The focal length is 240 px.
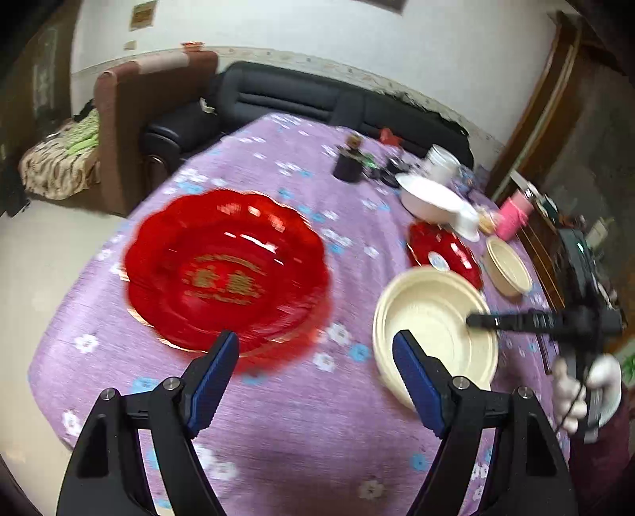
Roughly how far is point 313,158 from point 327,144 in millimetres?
121

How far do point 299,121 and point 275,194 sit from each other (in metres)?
0.44

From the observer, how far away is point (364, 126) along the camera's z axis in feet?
3.91

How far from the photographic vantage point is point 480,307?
277mm

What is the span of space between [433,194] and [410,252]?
226 mm

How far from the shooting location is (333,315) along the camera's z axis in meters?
0.28

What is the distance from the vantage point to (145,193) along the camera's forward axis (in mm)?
1068

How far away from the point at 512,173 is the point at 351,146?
119.7 cm

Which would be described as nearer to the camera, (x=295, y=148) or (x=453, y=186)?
(x=295, y=148)

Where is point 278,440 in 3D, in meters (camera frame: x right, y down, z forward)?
(-0.034, 0.153, 0.173)

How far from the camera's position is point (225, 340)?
0.10 metres

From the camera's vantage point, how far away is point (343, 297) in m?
0.30

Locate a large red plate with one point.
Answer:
(227, 273)

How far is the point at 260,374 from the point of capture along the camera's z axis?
0.21 meters

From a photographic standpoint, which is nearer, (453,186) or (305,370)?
(305,370)

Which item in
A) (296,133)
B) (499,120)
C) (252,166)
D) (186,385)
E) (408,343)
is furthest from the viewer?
(499,120)

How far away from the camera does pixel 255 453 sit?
0.523ft

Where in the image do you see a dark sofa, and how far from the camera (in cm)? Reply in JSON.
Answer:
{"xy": [318, 103], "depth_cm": 114.2}

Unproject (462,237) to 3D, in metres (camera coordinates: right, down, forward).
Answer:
(0.342, -0.070, 0.497)
